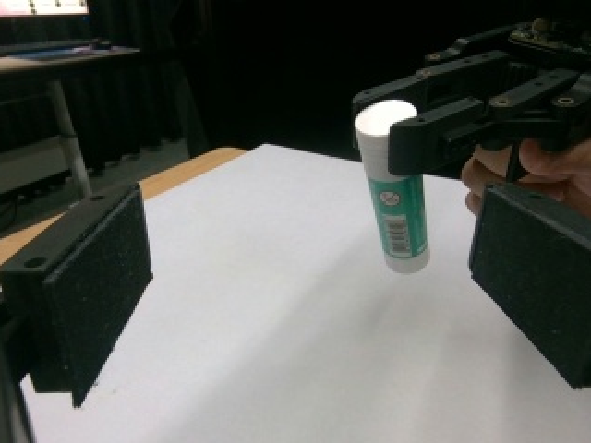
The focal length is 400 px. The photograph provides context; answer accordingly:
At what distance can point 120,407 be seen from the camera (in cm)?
24.2

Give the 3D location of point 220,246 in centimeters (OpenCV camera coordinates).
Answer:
(-7.5, 2.5, 40.2)

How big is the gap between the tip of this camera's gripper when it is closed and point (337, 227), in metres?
0.33

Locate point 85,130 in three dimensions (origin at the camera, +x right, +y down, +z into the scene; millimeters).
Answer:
(-1151, -502, 2157)

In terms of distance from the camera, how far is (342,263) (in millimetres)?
375

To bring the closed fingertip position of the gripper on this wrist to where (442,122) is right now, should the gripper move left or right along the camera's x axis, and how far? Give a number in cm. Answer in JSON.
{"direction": "right", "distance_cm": 5.5}

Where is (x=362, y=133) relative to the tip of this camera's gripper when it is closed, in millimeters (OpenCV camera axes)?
(27, -32, 60)

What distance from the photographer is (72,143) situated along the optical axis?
165.3 cm

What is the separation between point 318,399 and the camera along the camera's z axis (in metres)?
0.25

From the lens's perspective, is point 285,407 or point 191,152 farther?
point 191,152

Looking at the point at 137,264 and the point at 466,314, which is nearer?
the point at 137,264

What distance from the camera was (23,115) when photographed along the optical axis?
1833mm

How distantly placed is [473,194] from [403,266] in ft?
0.25

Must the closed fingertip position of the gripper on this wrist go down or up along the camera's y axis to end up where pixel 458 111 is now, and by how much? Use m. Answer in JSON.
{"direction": "up", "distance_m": 0.038}

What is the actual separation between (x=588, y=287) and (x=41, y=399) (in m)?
0.29

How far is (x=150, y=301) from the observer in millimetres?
330

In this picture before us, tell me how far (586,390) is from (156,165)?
7.775 feet

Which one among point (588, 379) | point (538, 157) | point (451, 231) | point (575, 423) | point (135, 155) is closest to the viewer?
point (588, 379)

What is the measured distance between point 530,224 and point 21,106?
2245 mm

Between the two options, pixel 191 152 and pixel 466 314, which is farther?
pixel 191 152

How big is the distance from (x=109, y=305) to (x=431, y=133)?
0.13 meters

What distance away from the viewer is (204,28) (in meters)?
1.38

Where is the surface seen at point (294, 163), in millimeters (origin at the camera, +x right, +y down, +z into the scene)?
(-2, -87, 603)

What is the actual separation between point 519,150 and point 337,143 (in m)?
1.09

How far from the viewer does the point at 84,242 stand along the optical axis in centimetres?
7.4

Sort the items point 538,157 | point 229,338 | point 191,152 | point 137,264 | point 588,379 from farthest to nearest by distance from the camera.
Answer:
point 191,152
point 229,338
point 538,157
point 137,264
point 588,379

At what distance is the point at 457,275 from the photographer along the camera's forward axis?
1.154 feet
